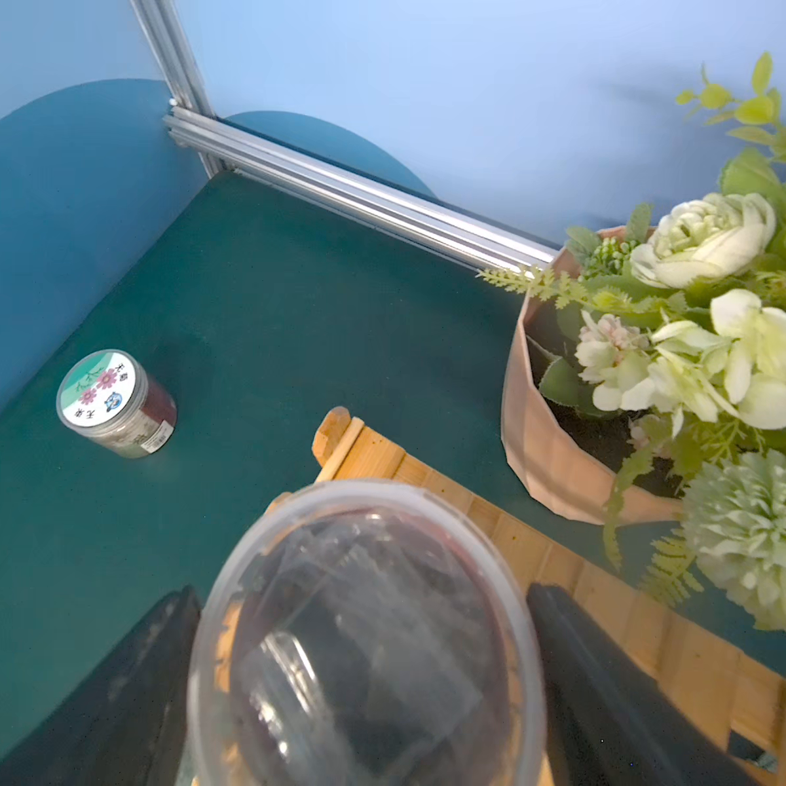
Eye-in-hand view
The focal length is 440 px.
The lateral shift required before the jaws line up with the flower-labelled jar located at <113, 405> is 22.9 centimetres to the left.
Only counting the approach direction, the flower-labelled jar located at <113, 405> is forward of the fingertip plane by 30.0 centimetres.
